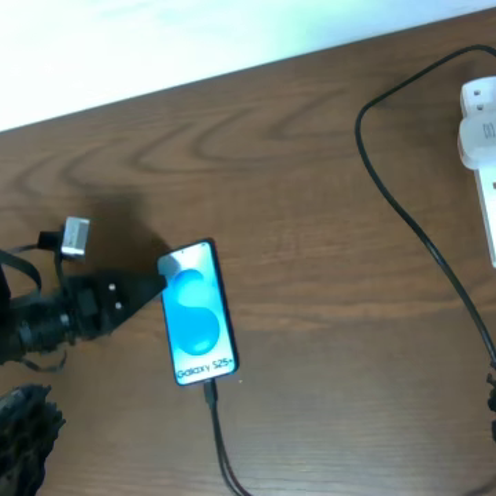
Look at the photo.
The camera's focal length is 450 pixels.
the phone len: 15.6 cm
